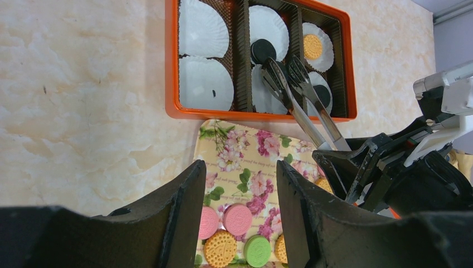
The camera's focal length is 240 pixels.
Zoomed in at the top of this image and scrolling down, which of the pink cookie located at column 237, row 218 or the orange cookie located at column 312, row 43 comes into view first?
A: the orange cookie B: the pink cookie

A

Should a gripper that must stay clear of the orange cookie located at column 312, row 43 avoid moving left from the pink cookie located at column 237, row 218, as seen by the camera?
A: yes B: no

B

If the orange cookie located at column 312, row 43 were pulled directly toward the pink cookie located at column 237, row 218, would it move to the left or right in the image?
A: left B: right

A

